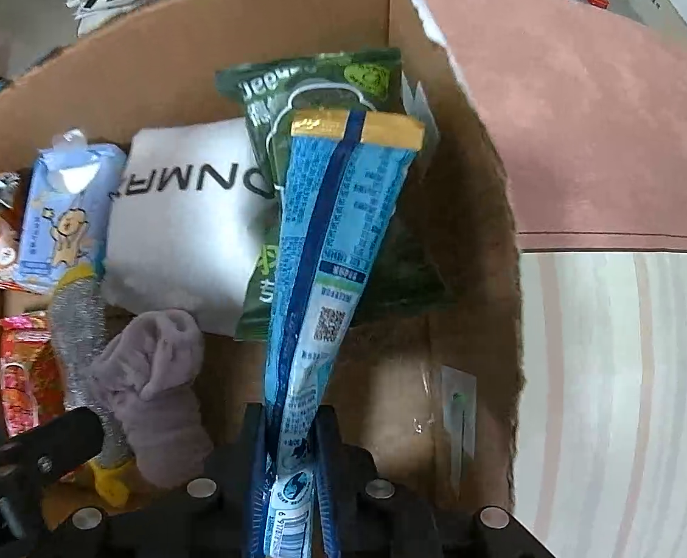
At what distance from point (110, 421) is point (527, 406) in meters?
0.23

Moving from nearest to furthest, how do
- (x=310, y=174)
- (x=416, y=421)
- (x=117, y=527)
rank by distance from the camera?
(x=117, y=527)
(x=310, y=174)
(x=416, y=421)

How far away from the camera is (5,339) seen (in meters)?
0.17

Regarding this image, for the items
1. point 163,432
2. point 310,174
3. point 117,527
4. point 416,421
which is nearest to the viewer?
point 117,527

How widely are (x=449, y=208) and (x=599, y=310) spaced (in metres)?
0.14

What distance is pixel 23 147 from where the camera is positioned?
0.17 m

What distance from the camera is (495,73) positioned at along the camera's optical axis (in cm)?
21.2

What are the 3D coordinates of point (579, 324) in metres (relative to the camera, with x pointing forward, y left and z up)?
(0.187, -0.140, -0.022)

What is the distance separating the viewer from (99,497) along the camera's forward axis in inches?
6.44

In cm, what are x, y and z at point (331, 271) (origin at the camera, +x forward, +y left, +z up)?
(8.9, 0.3, 0.2)

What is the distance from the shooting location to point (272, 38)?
0.15m

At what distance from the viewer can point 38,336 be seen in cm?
16.8

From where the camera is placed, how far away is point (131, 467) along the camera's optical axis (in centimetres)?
16.4

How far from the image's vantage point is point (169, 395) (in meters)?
0.14

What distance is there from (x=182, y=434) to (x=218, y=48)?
187 millimetres

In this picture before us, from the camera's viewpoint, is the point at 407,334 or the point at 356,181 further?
the point at 407,334

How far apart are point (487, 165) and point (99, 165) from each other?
207 millimetres

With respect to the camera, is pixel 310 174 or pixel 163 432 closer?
pixel 310 174

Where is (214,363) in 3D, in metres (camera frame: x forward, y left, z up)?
(0.188, 0.069, -0.045)

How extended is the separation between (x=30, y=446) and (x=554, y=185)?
0.28 meters

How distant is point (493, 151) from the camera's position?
0.303 ft

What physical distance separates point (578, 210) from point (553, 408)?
0.12 m

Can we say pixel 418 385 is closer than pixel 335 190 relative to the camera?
No
